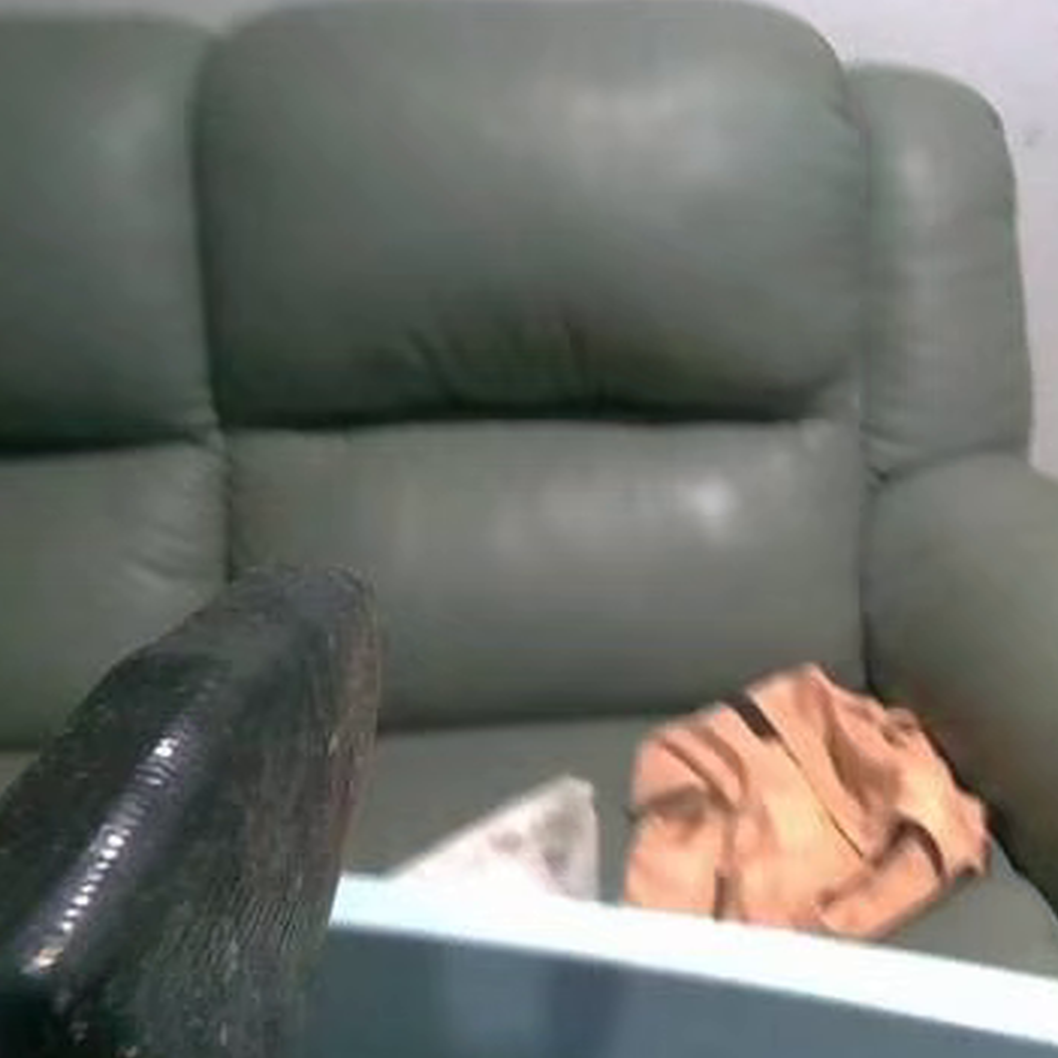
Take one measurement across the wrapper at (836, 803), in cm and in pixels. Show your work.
Physical size ≈ 24.1 cm
Opposite edges: (635, 775), (990, 825)
Size in the image = √((990 − 635)² + (825 − 775)²) = 359 px
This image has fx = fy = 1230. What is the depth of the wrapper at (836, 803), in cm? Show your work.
Depth = focal length × physical size ÷ size in the image = 1230 × 24.1 ÷ 359 = 82.6 cm
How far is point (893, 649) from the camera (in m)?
0.94
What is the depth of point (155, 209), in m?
0.94
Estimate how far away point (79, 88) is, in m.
0.94
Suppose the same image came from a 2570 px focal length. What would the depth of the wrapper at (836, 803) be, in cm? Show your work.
Depth = focal length × physical size ÷ size in the image = 2570 × 24.1 ÷ 359 = 172.5 cm
